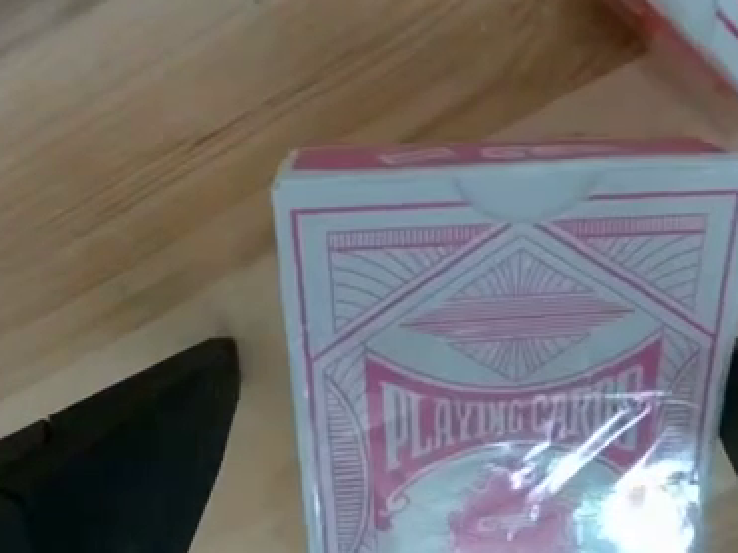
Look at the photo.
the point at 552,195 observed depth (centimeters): 8
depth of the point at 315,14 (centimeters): 9
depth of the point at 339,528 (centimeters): 10
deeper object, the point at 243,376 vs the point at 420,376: point at 243,376
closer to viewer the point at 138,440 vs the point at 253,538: point at 138,440
